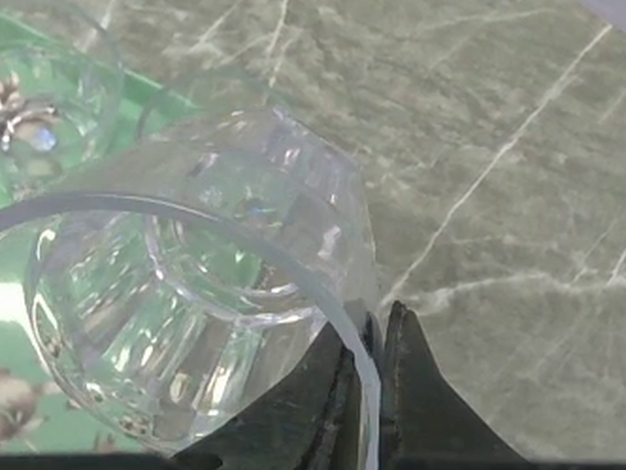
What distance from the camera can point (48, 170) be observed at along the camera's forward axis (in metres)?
0.439

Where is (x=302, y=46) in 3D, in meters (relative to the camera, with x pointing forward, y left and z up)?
(0.500, 0.006, 0.126)

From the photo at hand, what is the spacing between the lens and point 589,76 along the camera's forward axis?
0.547 m

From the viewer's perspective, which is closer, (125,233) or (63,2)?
(125,233)

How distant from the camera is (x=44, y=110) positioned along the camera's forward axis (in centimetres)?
44.7

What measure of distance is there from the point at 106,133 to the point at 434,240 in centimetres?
21.3

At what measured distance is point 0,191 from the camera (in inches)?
16.90

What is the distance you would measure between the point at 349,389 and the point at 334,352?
1.6 centimetres

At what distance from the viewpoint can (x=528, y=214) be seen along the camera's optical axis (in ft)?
1.656

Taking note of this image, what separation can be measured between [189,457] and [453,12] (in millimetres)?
505

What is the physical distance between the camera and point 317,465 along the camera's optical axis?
77mm

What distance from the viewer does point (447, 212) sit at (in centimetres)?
49.1

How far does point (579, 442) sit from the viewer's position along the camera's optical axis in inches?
18.48

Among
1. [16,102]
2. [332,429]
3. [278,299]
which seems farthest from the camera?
[16,102]

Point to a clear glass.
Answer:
(189, 297)

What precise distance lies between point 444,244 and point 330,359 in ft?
1.257

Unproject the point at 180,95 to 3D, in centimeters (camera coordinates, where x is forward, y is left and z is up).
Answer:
(47.1, 8.1, 8.6)

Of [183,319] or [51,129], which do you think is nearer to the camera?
[183,319]
